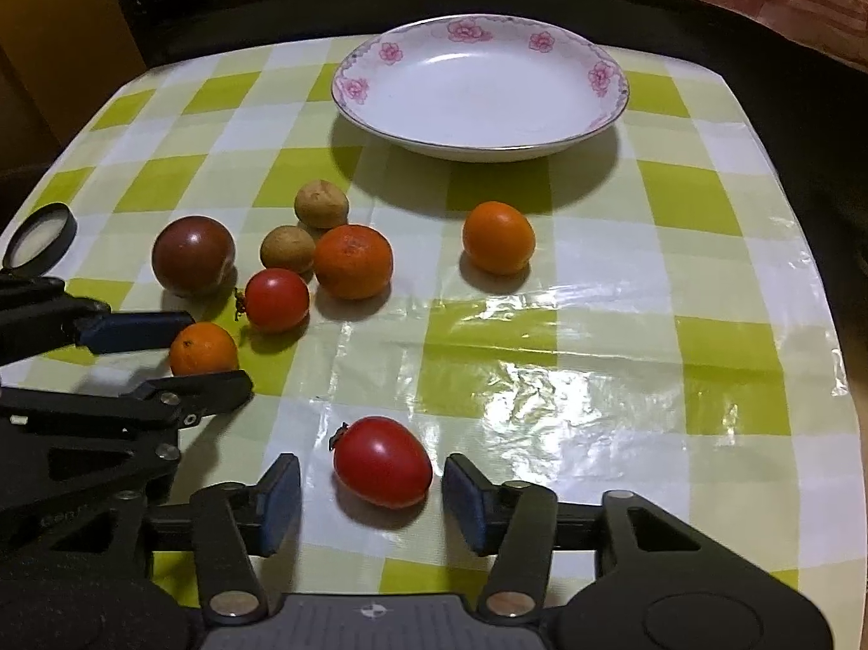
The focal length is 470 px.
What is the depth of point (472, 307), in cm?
20.3
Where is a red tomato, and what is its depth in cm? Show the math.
Position in the image: (383, 461)
Opposite edges: (338, 429), (426, 496)
Size in the image = sqrt((426 - 338)^2 + (496 - 429)^2) = 111 px
Physical size: about 3.5 cm
Distance = focal length * physical size / size in the image = 470 * 3.5 / 111 = 14.8 cm
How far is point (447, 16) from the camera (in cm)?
28.8
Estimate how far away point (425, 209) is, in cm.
23.7
